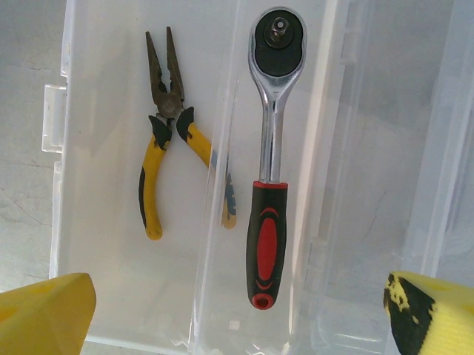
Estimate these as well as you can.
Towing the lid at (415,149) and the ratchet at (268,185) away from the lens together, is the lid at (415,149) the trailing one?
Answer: no
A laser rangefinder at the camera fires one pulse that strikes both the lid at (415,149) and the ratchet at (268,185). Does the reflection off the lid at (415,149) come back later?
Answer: yes
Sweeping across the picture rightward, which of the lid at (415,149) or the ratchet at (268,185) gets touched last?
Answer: the lid
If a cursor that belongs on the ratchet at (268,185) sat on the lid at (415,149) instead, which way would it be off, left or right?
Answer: right
